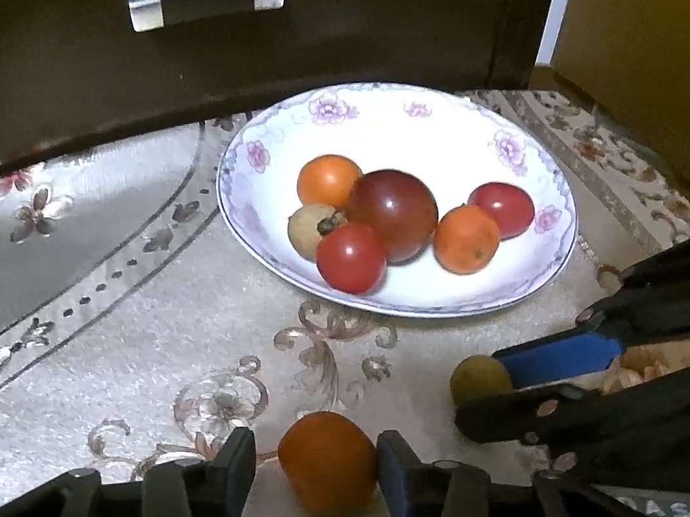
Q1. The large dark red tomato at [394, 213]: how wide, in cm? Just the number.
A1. 4.1

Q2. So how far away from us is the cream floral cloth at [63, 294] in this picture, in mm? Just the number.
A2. 215

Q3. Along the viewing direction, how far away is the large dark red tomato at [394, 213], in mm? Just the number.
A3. 192

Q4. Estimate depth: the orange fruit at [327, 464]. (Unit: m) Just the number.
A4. 0.134

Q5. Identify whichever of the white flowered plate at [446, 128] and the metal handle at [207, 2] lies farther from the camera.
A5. white flowered plate

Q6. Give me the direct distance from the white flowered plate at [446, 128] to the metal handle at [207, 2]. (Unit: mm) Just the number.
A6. 159

